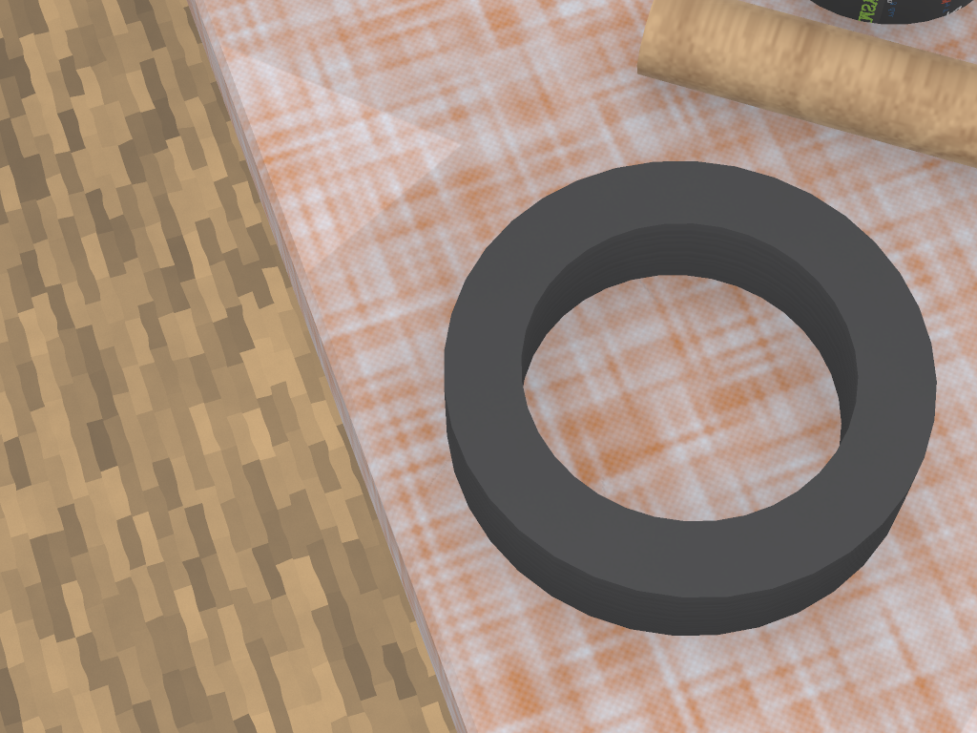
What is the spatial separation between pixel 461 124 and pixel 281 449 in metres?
0.738

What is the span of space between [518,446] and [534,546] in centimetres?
2.3

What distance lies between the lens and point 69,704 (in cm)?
113.2

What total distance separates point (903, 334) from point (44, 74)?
1.018m

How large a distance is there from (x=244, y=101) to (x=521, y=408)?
0.412 ft

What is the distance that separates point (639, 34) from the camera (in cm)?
50.4

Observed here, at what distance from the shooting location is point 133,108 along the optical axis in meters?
1.332

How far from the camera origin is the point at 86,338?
4.092 ft

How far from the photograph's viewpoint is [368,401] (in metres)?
0.454

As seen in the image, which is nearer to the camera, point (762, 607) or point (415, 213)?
point (762, 607)

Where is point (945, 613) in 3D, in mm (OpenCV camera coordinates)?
(103, 55, 428)

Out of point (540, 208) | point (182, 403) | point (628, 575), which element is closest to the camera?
point (628, 575)

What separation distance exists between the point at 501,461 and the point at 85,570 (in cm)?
79.9

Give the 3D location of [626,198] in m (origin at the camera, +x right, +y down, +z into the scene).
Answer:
(0.033, -0.040, 0.452)

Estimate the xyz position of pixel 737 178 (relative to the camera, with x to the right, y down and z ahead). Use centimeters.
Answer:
(5.9, -4.5, 45.4)

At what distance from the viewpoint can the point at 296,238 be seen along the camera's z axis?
1.559ft

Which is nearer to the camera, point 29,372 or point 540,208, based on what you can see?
point 540,208

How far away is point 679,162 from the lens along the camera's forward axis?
0.456m

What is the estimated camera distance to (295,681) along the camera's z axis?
3.733 ft

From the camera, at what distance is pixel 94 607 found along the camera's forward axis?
45.69 inches

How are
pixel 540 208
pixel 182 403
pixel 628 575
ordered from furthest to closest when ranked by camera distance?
pixel 182 403, pixel 540 208, pixel 628 575

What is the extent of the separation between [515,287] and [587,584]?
7.3 cm
